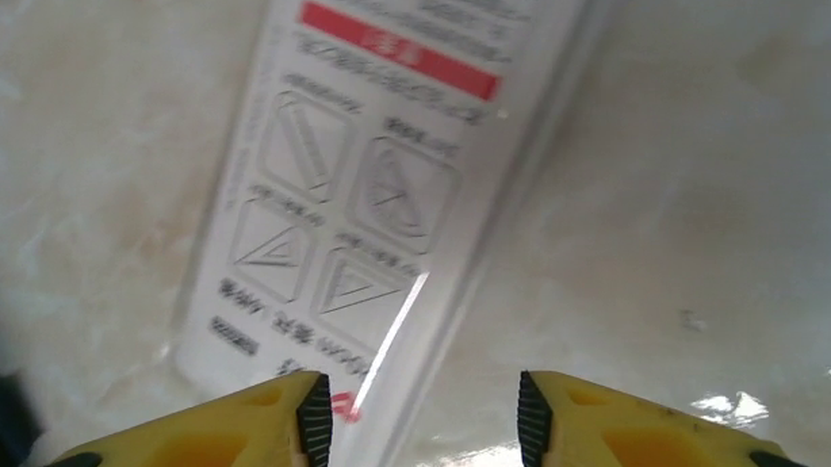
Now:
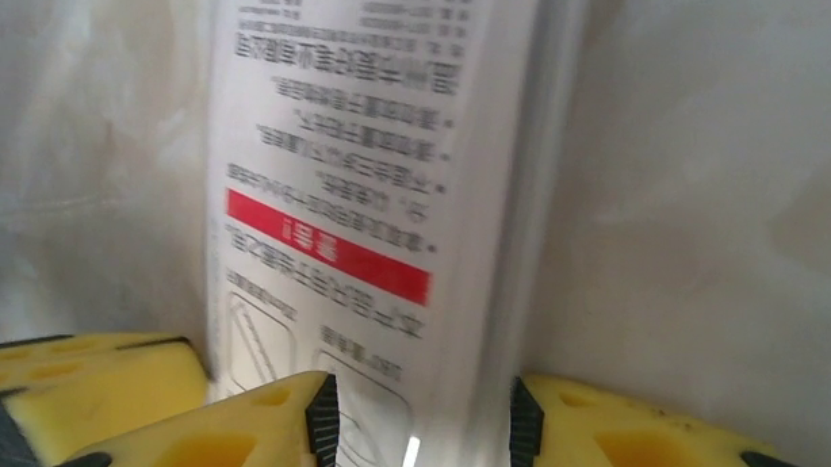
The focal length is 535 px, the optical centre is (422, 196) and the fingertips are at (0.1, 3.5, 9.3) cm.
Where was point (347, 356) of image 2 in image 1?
[408, 140]
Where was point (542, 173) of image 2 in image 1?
[593, 21]
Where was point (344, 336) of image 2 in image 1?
[409, 125]
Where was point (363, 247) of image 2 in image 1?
[445, 55]
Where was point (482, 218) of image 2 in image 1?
[545, 44]
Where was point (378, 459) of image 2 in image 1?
[416, 221]
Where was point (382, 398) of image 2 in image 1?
[434, 170]
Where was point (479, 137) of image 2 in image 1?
out of view
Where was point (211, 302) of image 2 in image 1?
[252, 100]
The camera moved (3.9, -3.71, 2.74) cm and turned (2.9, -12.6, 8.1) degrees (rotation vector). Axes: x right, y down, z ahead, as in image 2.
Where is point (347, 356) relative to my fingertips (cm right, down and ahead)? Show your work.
Match in image 1: (408, 140)
Lens distortion: small
Corrected for the turn = (408, 140) rotated by (-2.9, 12.6, -8.1) degrees = (520, 161)
Shift in y = 161 - 356 = -195 px
Pixels from centre = 161 - 196 = -35 px
Depth = (focal length * move down - pixels from centre * move ahead) / shift = (535 * (-3.71) - (-35) * 2.74) / (-195) = (-1984.85 - (-95.9)) / (-195) = -1888.95 / (-195) = 9.7 cm
Right of the camera = (x - centre x) * depth / focal length = (347 - 422) * 9.7 / 535 = -1.4 cm
Down from the camera = (y - centre y) * depth / focal length = (356 - 196) * 9.7 / 535 = 2.9 cm
From the fingertips = (right, down, depth) - fingertips = (-1.4, 2.9, 9.7) - (0.1, 3.5, 9.3) = (-1.5, -0.6, 0.4) cm
Is that point where the fingertips would close? maybe
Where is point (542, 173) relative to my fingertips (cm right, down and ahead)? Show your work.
Match in image 1: (593, 21)
Lens distortion: small
Corrected for the turn = (593, 21) rotated by (-2.9, 12.6, -8.1) degrees = (702, 3)
Shift in y = 3 - 173 = -170 px
Pixels from centre = 3 - 196 = -193 px
Depth = (focal length * move down - pixels from centre * move ahead) / shift = (535 * (-3.71) - (-193) * 2.74) / (-170) = (-1984.85 - (-528.82)) / (-170) = -1456.03 / (-170) = 8.6 cm
Right of the camera = (x - centre x) * depth / focal length = (542 - 422) * 8.6 / 535 = 1.9 cm
Down from the camera = (y - centre y) * depth / focal length = (173 - 196) * 8.6 / 535 = -0.4 cm
From the fingertips = (right, down, depth) - fingertips = (1.9, -0.4, 8.6) - (0.1, 3.5, 9.3) = (1.8, -3.9, -0.7) cm
Is that point where the fingertips would close? no
